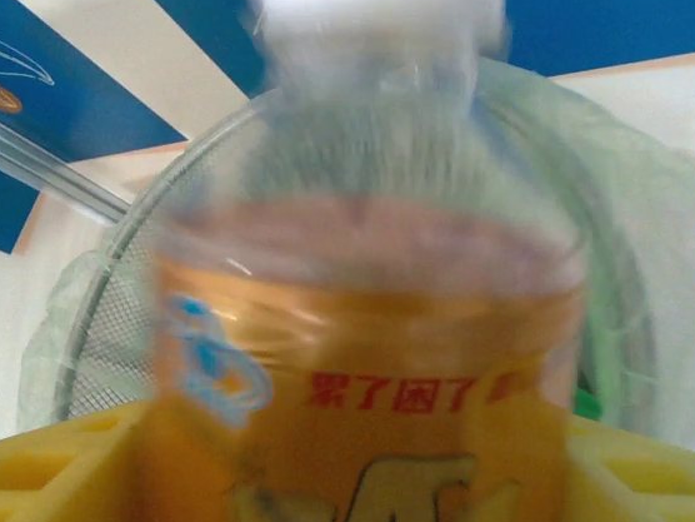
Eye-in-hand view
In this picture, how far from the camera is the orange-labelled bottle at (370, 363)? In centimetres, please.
6.6
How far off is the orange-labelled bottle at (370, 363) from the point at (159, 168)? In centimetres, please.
63.8
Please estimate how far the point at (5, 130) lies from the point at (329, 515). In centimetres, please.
72.9
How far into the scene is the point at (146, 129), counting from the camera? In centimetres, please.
54.9
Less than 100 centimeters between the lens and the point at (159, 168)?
yep
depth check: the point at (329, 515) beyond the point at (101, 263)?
nope
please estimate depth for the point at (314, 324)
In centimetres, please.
6.7
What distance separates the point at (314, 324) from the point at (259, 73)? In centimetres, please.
40.1
